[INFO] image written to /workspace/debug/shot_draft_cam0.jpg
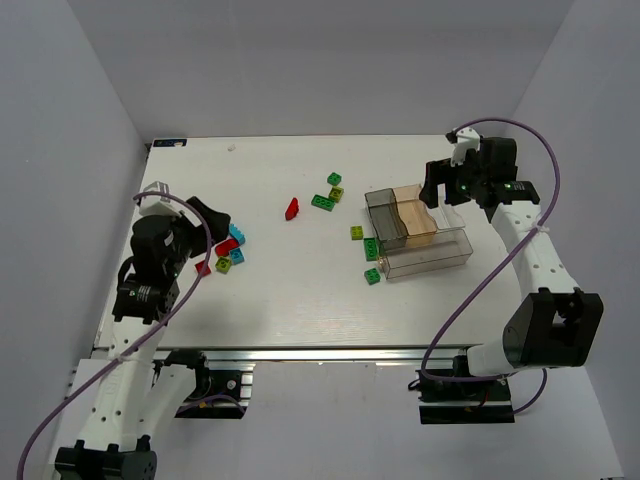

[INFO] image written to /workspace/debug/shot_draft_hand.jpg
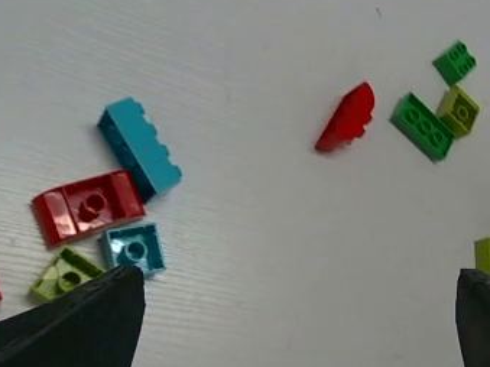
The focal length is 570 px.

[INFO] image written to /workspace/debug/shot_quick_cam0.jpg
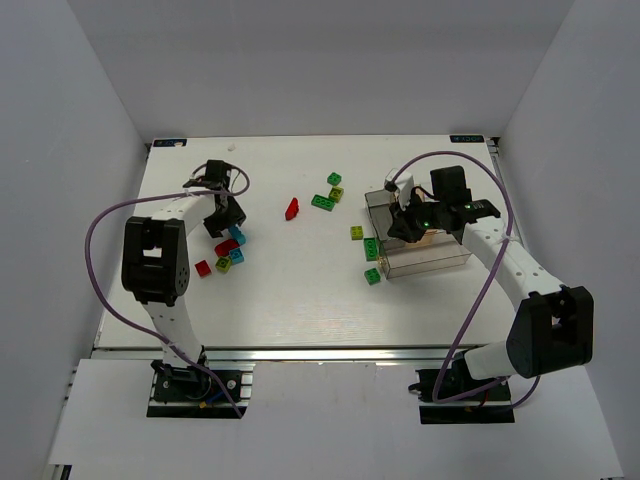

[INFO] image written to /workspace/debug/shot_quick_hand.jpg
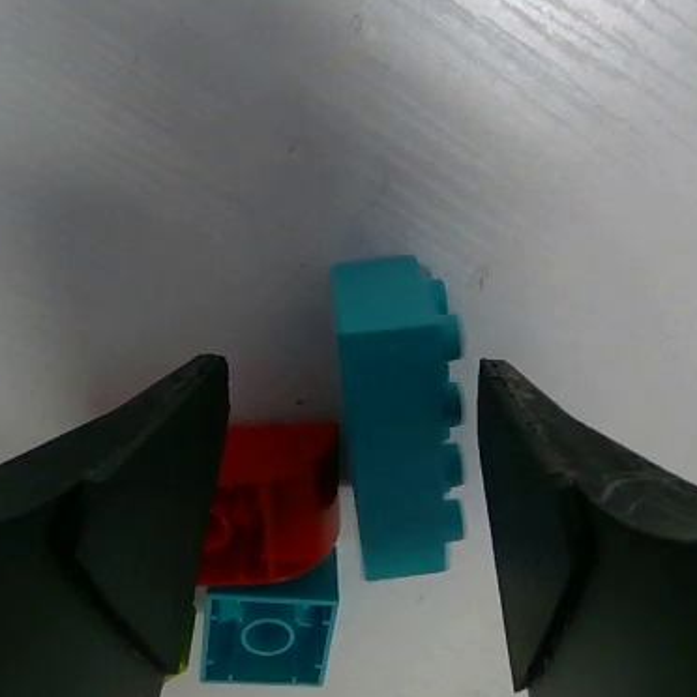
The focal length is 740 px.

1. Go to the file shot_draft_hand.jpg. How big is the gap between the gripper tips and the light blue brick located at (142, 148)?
Approx. 9.6 inches
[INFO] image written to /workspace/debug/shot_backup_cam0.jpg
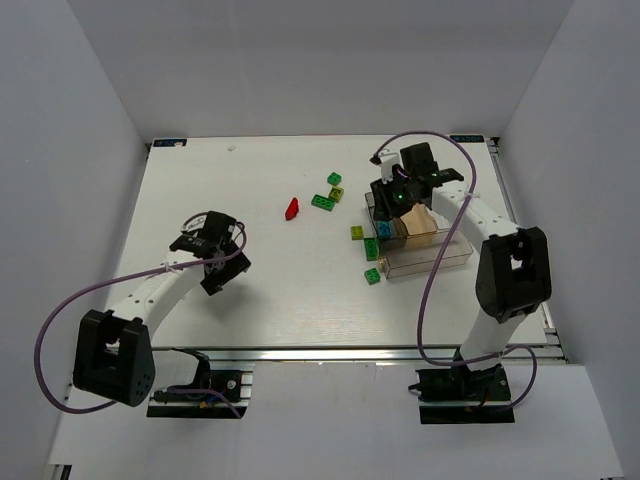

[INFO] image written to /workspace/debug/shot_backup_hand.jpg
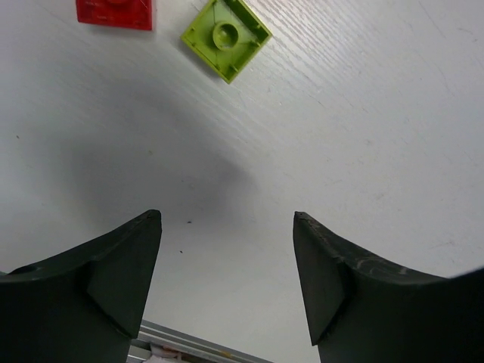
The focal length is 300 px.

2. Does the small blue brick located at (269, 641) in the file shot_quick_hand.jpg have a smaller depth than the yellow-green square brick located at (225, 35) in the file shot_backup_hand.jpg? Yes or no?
No
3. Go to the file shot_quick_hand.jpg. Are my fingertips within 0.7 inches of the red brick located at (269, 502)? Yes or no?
No
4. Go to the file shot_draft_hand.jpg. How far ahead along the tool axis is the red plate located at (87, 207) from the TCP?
Approx. 5.5 inches
